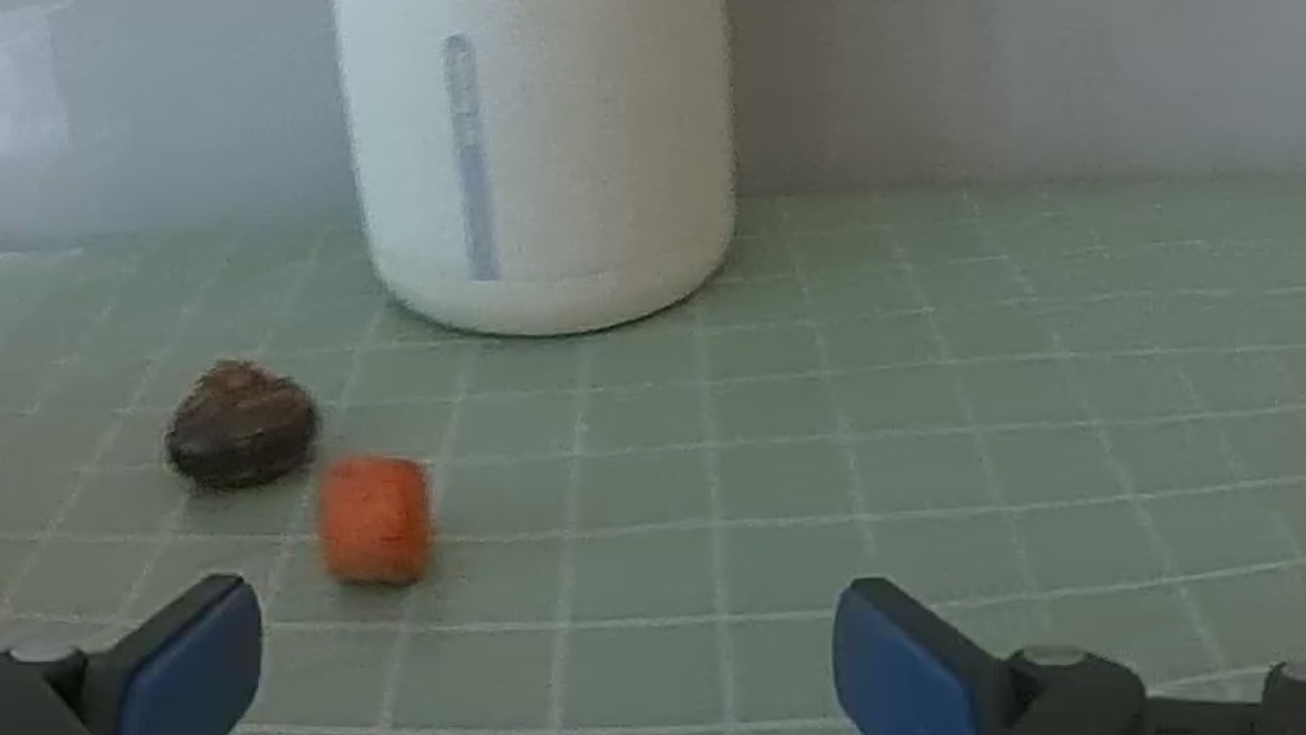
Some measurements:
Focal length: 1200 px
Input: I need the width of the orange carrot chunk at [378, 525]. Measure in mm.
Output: 26
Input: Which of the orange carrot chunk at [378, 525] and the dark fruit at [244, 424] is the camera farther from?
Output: dark fruit
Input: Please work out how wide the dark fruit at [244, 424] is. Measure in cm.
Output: 3.9
